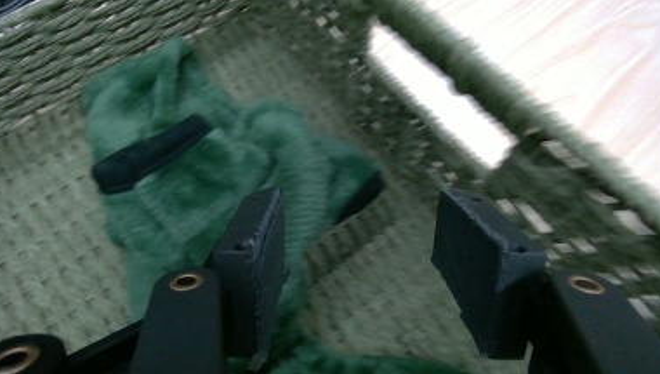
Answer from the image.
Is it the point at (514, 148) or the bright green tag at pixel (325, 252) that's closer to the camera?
I'd need a view that shows the bright green tag, and this one doesn't.
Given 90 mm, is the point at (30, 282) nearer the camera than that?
No.
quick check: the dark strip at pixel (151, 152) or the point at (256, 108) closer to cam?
The dark strip at pixel (151, 152) is nearer.
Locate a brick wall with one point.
This image doesn't seem to have a brick wall in it.
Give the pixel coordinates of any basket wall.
(516, 133)
